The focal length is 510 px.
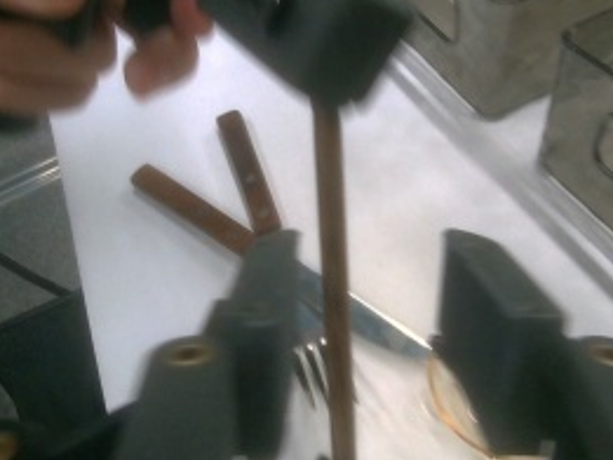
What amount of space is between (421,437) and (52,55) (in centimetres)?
19.6

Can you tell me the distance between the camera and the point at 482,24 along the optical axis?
245mm

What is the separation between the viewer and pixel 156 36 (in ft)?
0.590

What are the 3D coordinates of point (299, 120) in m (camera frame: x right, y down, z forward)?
(-0.004, -0.068, 0.318)

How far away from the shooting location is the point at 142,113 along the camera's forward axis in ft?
1.149

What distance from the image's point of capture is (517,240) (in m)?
0.242

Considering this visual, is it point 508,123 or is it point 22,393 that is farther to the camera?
point 22,393

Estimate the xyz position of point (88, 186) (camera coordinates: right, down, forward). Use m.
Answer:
(-0.135, -0.027, 0.320)

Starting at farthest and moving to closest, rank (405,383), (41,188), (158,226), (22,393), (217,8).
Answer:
(41,188) → (22,393) → (158,226) → (405,383) → (217,8)

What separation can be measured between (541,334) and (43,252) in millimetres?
1285

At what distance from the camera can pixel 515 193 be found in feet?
0.845

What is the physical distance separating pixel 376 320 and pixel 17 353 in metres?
0.304

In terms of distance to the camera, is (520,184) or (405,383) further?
(520,184)

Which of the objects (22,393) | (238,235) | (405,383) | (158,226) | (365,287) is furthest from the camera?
(22,393)

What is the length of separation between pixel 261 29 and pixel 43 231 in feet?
4.195

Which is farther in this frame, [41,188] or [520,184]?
[41,188]

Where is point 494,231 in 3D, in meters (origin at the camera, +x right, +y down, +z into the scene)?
(0.093, 0.001, 0.248)

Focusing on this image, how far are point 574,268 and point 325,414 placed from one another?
0.427 ft

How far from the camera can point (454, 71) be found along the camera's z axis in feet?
0.966

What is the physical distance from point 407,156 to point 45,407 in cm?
27.1

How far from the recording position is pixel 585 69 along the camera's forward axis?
20.0 centimetres

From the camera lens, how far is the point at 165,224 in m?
0.291

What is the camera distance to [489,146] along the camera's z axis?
10.95 inches
